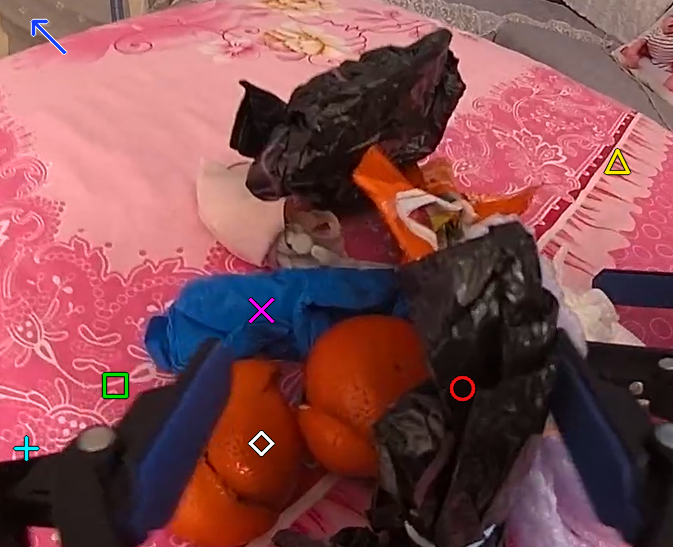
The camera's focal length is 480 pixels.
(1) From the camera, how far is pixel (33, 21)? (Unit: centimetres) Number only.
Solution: 148.2
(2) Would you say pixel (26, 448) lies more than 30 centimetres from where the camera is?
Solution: No
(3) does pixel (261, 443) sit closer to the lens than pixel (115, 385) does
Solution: Yes
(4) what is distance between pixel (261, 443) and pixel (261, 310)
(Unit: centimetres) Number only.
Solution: 5.1
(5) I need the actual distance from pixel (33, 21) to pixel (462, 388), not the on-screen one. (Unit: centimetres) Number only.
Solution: 216.3
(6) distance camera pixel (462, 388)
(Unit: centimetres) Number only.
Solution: 8.9
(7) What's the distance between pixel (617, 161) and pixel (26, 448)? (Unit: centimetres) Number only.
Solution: 44.9
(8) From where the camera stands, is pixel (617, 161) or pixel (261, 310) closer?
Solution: pixel (261, 310)
